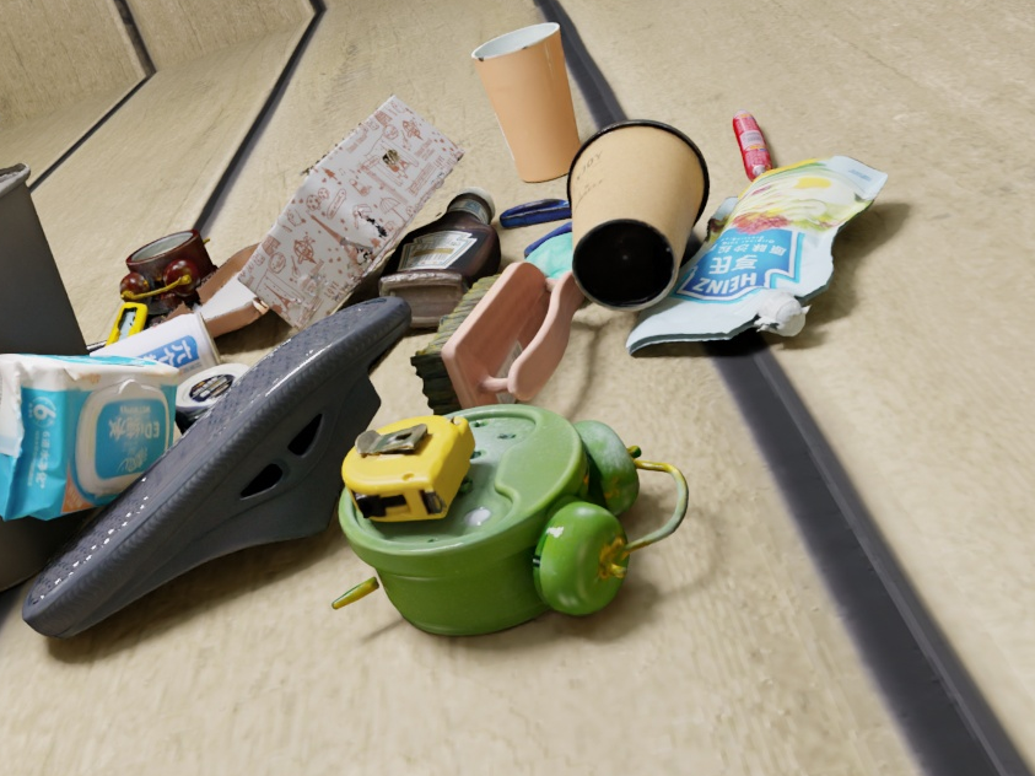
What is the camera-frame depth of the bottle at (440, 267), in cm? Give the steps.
Edges: (381, 295), (490, 196)
Actual size across the view ≈ 11.4 cm
Apparent size = sqrt((490 - 381)^2 + (295 - 196)^2) = 147 px
Focal length ≈ 1130 px
Depth = focal length * actual size / apparent size = 1130 * 11.4 / 147 = 87.6 cm
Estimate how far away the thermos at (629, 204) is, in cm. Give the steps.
Edges: (635, 120), (635, 311)
Actual size across the view ≈ 12.1 cm
Apparent size = 311 - 120 = 191 px
Depth = focal length * actual size / apparent size = 1130 * 12.1 / 191 = 71.6 cm
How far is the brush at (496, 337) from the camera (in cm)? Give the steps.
Edges: (568, 272), (443, 413)
Actual size across the view ≈ 11.3 cm
Apparent size = sqrt((568 - 443)^2 + (413 - 272)^2) = 188 px
Depth = focal length * actual size / apparent size = 1130 * 11.3 / 188 = 67.9 cm
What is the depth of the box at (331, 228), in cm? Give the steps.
Edges: (408, 105), (210, 322)
Actual size across the view ≈ 24.0 cm
Apparent size = sqrt((408 - 210)^2 + (322 - 105)^2) = 294 px
Depth = focal length * actual size / apparent size = 1130 * 24.0 / 294 = 92.2 cm
